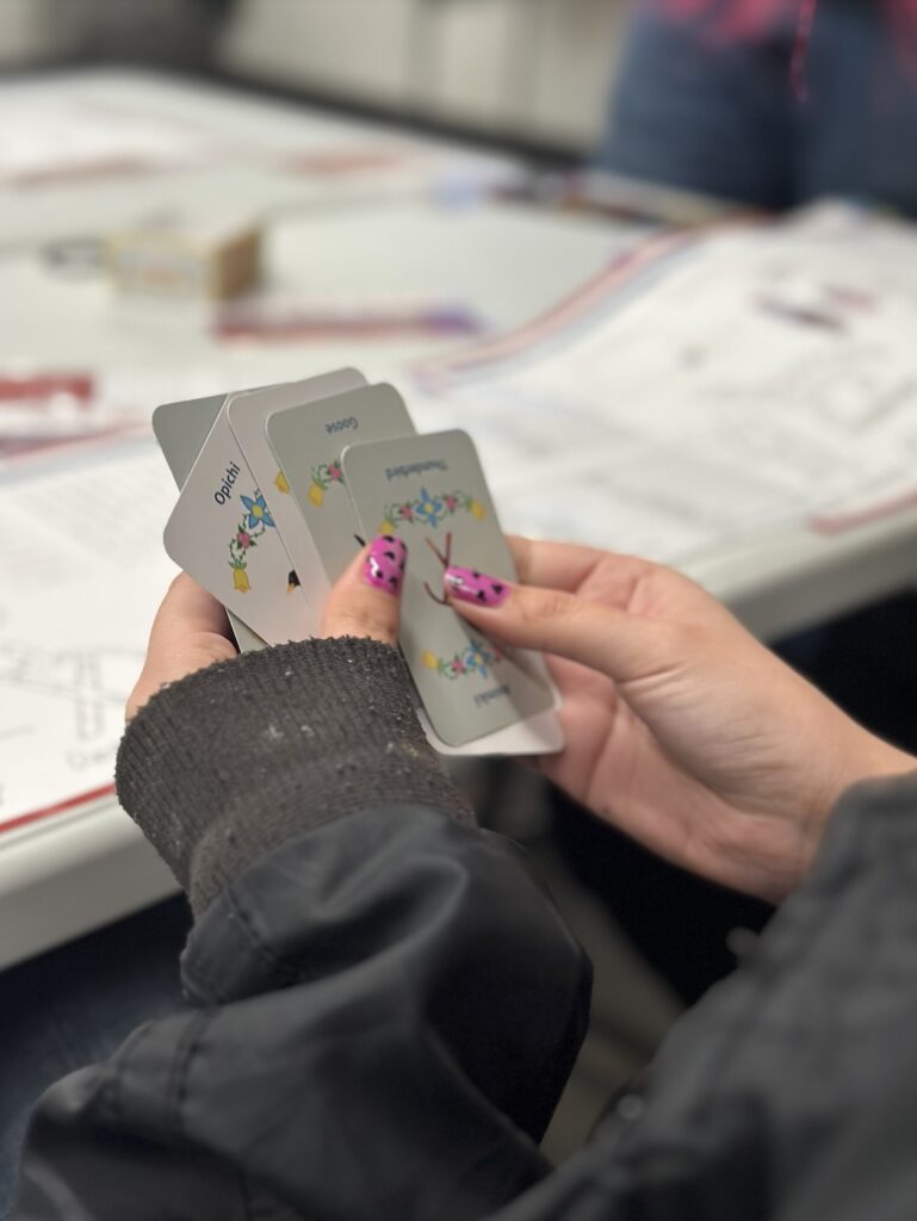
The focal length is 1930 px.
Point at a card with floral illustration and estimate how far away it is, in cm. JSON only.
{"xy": [439, 540], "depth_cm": 61.4}
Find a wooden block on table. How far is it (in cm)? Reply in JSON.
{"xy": [187, 259], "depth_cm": 94.0}
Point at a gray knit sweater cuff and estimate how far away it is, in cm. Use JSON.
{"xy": [273, 756], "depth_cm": 50.5}
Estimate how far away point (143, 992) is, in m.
0.628
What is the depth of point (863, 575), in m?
0.744
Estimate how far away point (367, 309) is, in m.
0.959
